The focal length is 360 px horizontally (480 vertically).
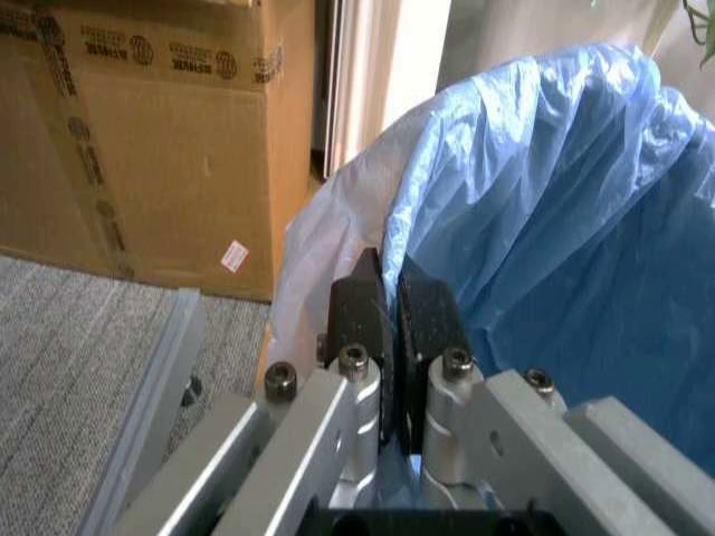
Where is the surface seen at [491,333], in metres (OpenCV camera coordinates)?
(0.098, 0.034, 0.259)

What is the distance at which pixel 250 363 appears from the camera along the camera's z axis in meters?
0.59

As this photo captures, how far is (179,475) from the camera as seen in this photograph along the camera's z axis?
66 mm

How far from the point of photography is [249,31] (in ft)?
1.44

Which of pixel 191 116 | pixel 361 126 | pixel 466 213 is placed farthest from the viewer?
pixel 361 126

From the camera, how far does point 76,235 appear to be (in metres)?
0.60

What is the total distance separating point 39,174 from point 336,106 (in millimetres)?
536

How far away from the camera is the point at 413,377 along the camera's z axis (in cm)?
9.1

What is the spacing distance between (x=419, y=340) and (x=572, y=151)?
5.93 inches

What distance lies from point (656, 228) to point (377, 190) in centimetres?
16.4

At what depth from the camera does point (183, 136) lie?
0.51m

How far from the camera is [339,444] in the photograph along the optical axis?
0.08m

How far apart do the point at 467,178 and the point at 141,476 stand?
16.75 inches

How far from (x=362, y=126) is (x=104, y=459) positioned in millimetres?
640

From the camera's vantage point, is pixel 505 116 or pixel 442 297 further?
pixel 505 116

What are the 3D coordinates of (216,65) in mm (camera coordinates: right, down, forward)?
(-177, -196, 458)

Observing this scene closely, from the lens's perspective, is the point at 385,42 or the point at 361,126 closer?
the point at 385,42

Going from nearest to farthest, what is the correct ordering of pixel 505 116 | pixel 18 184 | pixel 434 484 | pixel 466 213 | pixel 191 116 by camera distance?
1. pixel 434 484
2. pixel 505 116
3. pixel 466 213
4. pixel 191 116
5. pixel 18 184

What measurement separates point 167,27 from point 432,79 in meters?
0.56

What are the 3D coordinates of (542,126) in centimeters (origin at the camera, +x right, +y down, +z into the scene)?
(9.3, -5.3, 17.8)

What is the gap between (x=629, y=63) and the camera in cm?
17.3

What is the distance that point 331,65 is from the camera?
0.78 metres

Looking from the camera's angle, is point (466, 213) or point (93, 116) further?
point (93, 116)
